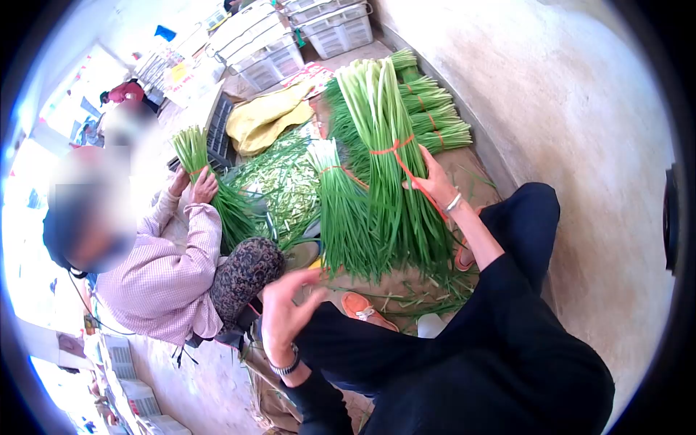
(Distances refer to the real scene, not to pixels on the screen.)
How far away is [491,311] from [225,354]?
1.157 metres

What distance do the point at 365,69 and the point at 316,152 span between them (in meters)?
0.630

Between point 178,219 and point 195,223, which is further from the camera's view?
point 178,219

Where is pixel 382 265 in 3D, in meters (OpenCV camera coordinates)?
(0.148, 0.164, 0.781)

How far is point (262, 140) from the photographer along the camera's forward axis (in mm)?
1068

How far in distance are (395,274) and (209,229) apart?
64.6 centimetres

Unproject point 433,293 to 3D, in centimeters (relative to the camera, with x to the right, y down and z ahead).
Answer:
(32.5, 26.0, 70.8)

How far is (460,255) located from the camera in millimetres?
664

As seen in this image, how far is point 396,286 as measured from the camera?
75.9 cm

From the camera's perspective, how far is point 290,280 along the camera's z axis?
30.7 cm

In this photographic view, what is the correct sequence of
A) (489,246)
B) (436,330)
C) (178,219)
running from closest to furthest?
(489,246) → (436,330) → (178,219)

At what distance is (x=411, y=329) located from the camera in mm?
683

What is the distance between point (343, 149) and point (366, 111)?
64.8cm

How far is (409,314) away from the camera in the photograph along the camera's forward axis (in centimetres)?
71.3

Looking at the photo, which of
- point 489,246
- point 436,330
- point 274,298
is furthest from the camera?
point 436,330

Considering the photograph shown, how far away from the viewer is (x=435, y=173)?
0.379 metres

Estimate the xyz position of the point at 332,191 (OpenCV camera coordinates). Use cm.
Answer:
(-3.4, -10.9, 84.8)

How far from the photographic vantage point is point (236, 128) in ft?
3.358

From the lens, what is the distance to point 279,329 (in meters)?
0.272

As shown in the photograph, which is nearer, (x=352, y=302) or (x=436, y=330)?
(x=436, y=330)

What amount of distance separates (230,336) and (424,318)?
71.5cm

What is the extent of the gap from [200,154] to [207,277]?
0.372 metres

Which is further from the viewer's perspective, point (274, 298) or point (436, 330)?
point (436, 330)
